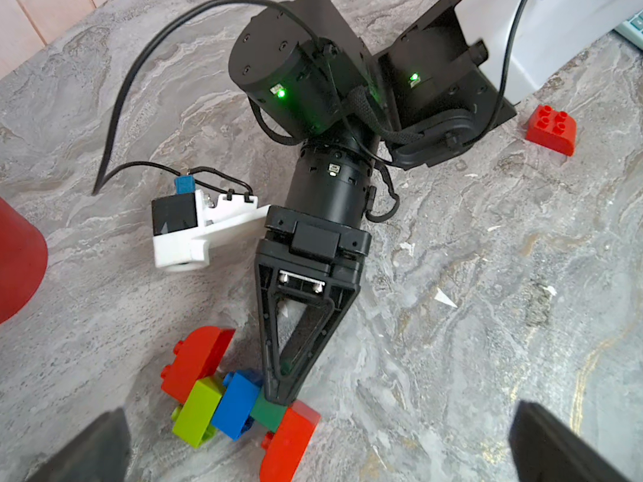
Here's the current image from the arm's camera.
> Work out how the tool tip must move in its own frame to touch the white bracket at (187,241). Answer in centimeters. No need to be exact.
Left 9 cm, down 5 cm, forward 16 cm
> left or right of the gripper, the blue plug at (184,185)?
Left
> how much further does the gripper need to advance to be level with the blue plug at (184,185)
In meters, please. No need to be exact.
Approx. 0.19 m
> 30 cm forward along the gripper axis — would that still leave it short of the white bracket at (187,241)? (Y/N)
N
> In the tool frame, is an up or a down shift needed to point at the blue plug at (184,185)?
Down
